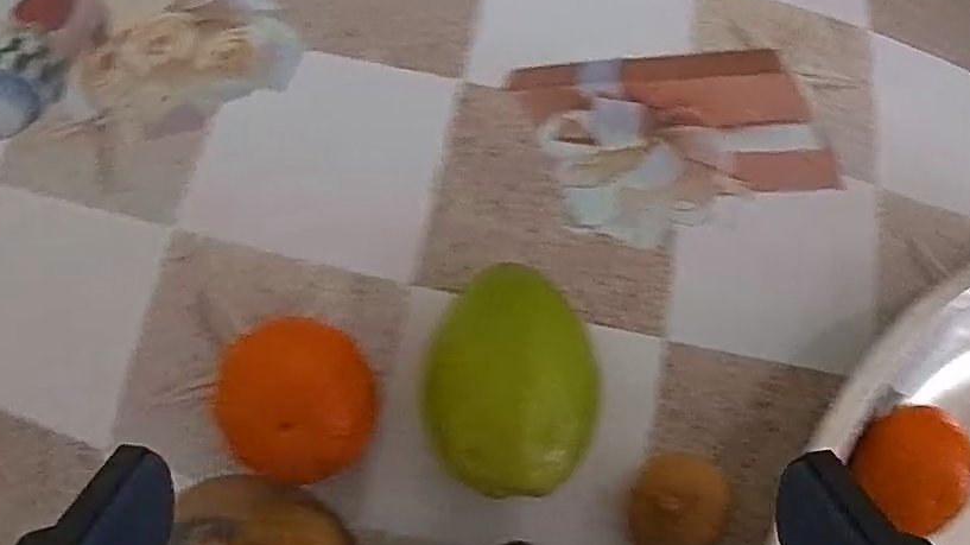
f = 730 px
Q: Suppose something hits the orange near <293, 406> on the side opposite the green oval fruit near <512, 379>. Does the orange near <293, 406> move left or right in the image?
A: Right
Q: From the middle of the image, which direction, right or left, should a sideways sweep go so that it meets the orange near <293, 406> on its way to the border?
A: Left
